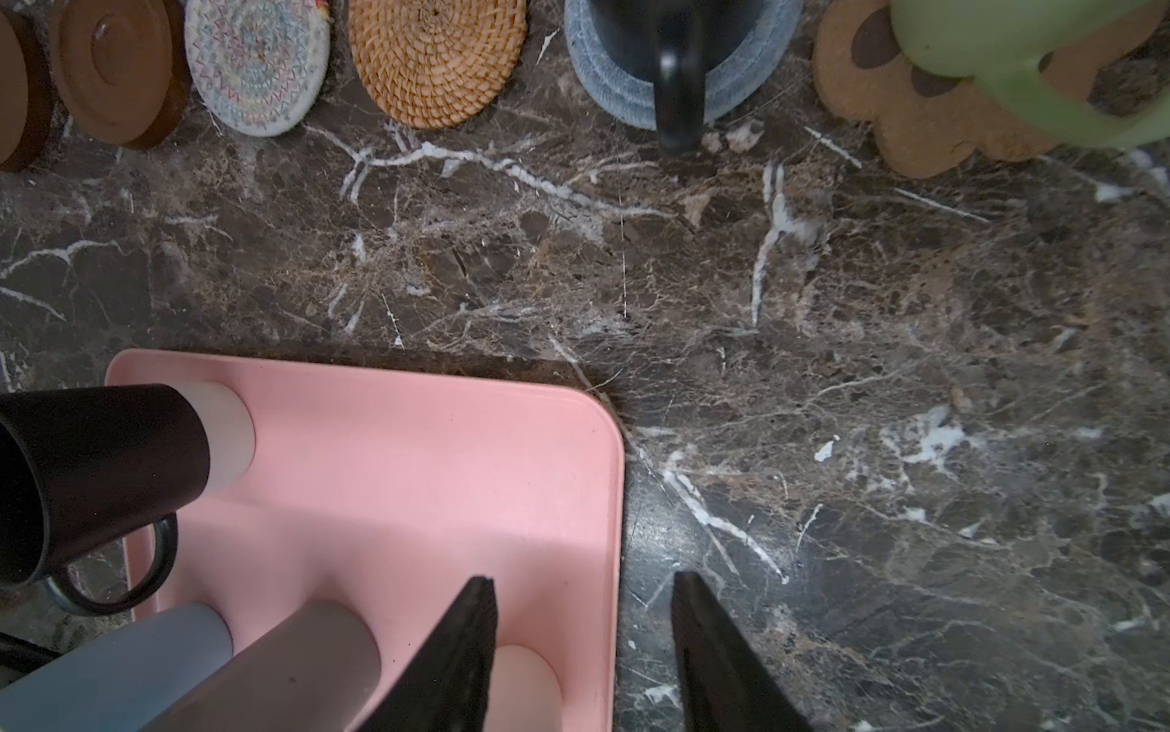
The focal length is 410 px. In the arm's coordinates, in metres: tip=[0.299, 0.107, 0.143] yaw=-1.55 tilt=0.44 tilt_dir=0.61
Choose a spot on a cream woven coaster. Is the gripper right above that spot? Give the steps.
Cream woven coaster: pixel (436, 52)
Going straight down, the gripper lands at: (642, 437)
Gap right in the picture ≈ -0.113 m
Gap up in the picture ≈ 0.193 m
Picture right, in the arm's axes = (cos(yaw), sin(yaw)) = (cos(-1.55), sin(-1.55)) = (0.021, -1.000)
Picture up, in the arm's axes = (-sin(yaw), cos(yaw)) = (1.000, 0.021)
Move = gap right × picture right + gap up × picture up = -0.113 × (0.021, -1.000) + 0.193 × (1.000, 0.021) = (0.191, 0.117) m
Goal = tip + move = (0.299, 0.107) + (0.191, 0.117) = (0.490, 0.224) m
Length of the move = √(0.191² + 0.117²) = 0.224 m
Lined up (within 0.02 m)? 0.224 ≥ 0.02, so no
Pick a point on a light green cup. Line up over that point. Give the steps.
Light green cup: pixel (985, 39)
Going straight down, the gripper lands at: (642, 437)
Gap right in the picture ≈ 0.116 m
Gap up in the picture ≈ 0.148 m
Picture right, in the arm's axes = (cos(yaw), sin(yaw)) = (cos(-1.55), sin(-1.55)) = (0.021, -1.000)
Picture up, in the arm's axes = (-sin(yaw), cos(yaw)) = (1.000, 0.021)
Move = gap right × picture right + gap up × picture up = 0.116 × (0.021, -1.000) + 0.148 × (1.000, 0.021) = (0.150, -0.113) m
Goal = tip + move = (0.299, 0.107) + (0.150, -0.113) = (0.449, -0.006) m
Length of the move = √(0.150² + (-0.113)²) = 0.188 m
Already lined up (within 0.02 m)? 0.188 ≥ 0.02, so no
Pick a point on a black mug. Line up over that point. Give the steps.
Black mug: pixel (111, 455)
Going straight down, the gripper lands at: (642, 437)
Gap right in the picture ≈ -0.260 m
Gap up in the picture ≈ -0.005 m
Picture right, in the arm's axes = (cos(yaw), sin(yaw)) = (cos(-1.55), sin(-1.55)) = (0.021, -1.000)
Picture up, in the arm's axes = (-sin(yaw), cos(yaw)) = (1.000, 0.021)
Move = gap right × picture right + gap up × picture up = -0.260 × (0.021, -1.000) + (-0.005) × (1.000, 0.021) = (-0.010, 0.260) m
Goal = tip + move = (0.299, 0.107) + (-0.010, 0.260) = (0.289, 0.367) m
Length of the move = √((-0.010)² + 0.260²) = 0.260 m
Already lined up (within 0.02 m)? 0.260 ≥ 0.02, so no
